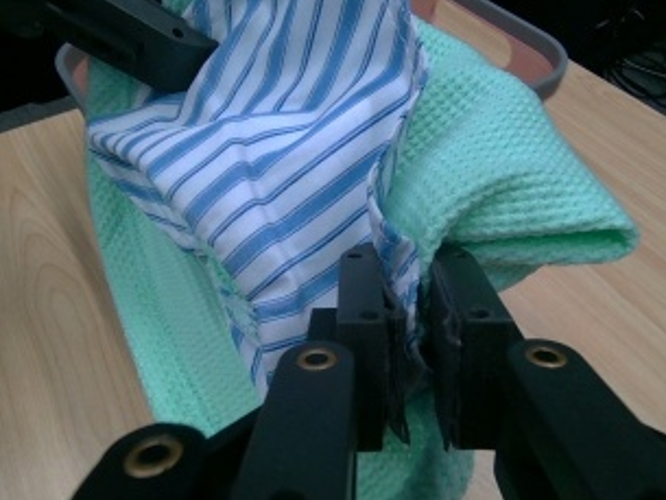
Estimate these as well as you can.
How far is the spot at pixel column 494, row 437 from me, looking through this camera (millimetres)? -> 74 mm
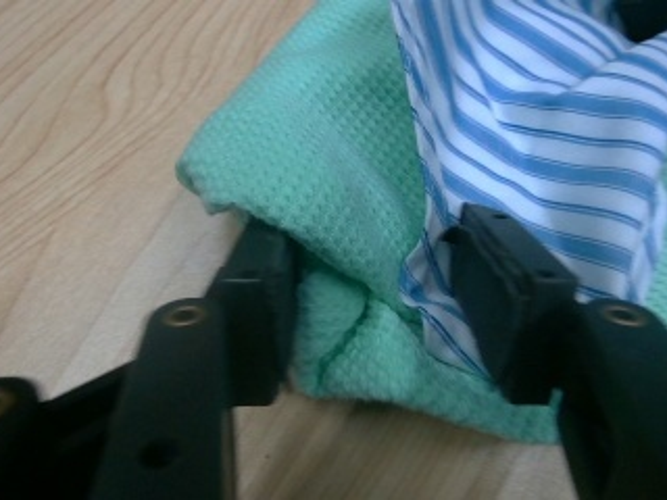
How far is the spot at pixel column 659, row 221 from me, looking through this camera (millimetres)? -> 101 mm
